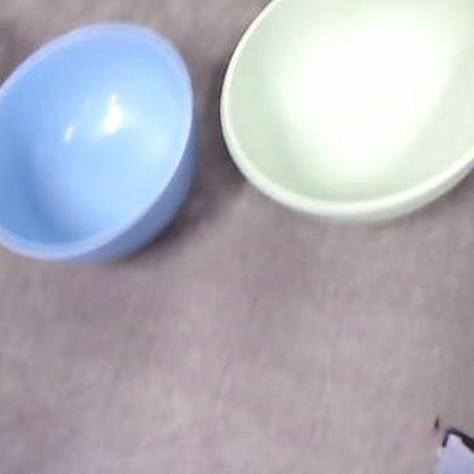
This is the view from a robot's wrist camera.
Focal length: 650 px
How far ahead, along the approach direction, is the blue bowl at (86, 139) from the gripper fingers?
Along the gripper's pointing direction, the blue bowl lies ahead of the fingertips by 32.1 centimeters.

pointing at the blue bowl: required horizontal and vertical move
The gripper is lined up with the blue bowl once it moves 8.3 centimeters left and 2.7 centimeters up.

